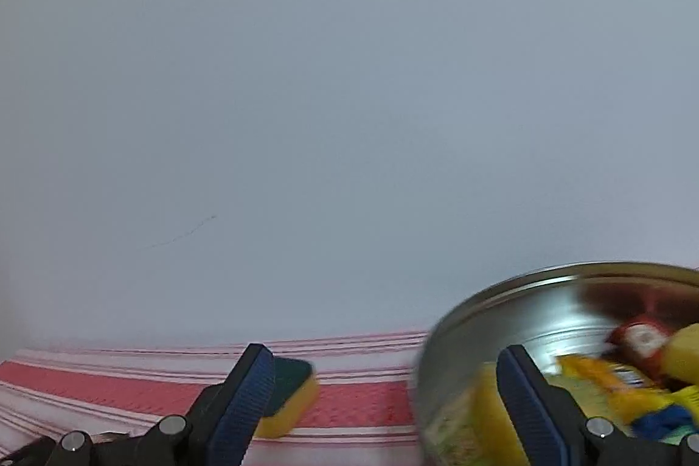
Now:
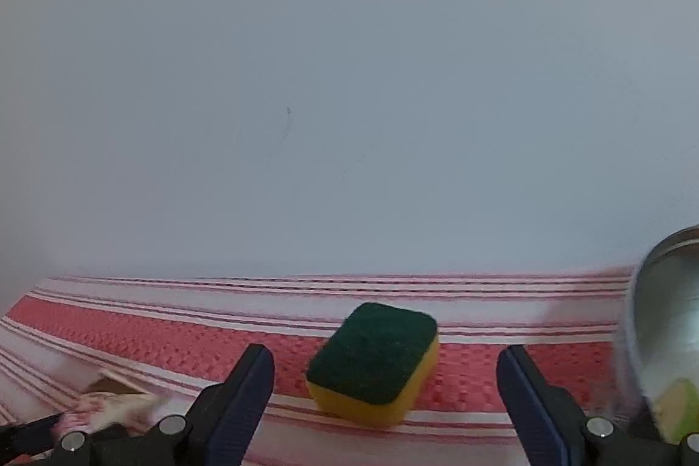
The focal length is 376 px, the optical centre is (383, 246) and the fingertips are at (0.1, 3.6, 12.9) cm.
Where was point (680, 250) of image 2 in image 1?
[525, 292]
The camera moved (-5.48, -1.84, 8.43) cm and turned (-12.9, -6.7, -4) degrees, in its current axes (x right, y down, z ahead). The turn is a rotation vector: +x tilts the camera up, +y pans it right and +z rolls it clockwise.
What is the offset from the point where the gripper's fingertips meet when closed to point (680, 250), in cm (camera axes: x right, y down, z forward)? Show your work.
In image 1: (525, 292)
Lens distortion: too large to triangulate
Estimated depth ≈ 19.0 cm
Right of the camera ≈ 19.6 cm
Down from the camera ≈ 0.3 cm
From the fingertips = (right, down, depth) − fingertips = (19.6, 0.3, 19.0) − (0.1, 3.6, 12.9) = (19.5, -3.3, 6.1) cm
Between the fingers? no
